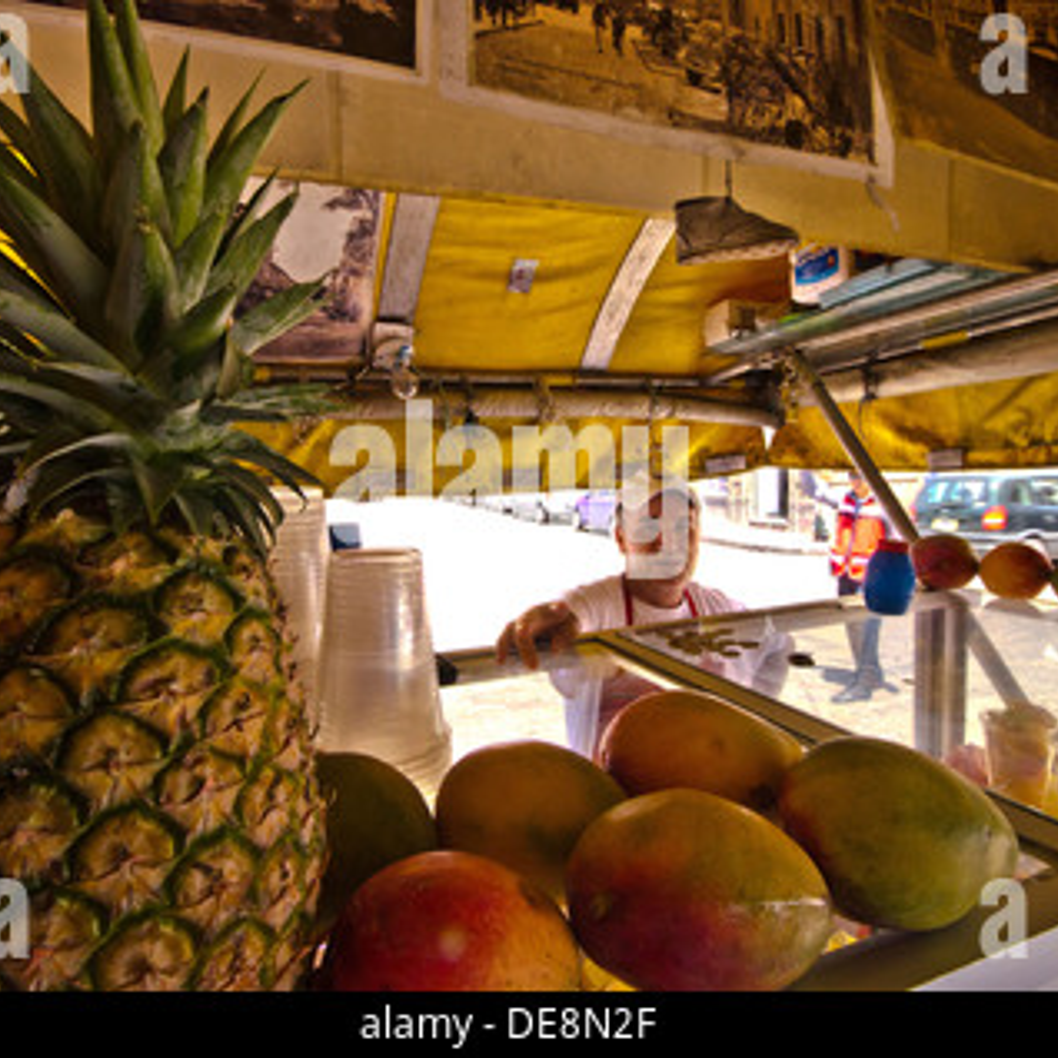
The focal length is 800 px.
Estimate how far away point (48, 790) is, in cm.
30.8
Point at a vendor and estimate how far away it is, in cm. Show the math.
Location: (637, 603)
Endpoints: (553, 680), (700, 547)
Size in the image = √((700 − 553)² + (680 − 547)²) = 198 px
True size ≈ 41.4 cm
Distance from the camera = focal length × true size ÷ size in the image = 800 × 41.4 ÷ 198 = 167.3 cm
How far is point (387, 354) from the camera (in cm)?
139.6
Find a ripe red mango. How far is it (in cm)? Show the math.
Location: (450, 929)
Endpoints: (334, 929), (570, 933)
Size in the image = √((570 − 334)² + (933 − 929)²) = 236 px
True size ≈ 9.5 cm
Distance from the camera = focal length × true size ÷ size in the image = 800 × 9.5 ÷ 236 = 32.2 cm
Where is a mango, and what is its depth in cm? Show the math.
Location: (697, 896)
Endpoints: (567, 866), (830, 926)
Size in the image = √((830 − 567)² + (926 − 866)²) = 270 px
True size ≈ 11.4 cm
Distance from the camera = focal length × true size ÷ size in the image = 800 × 11.4 ÷ 270 = 33.8 cm
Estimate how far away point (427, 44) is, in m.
0.72
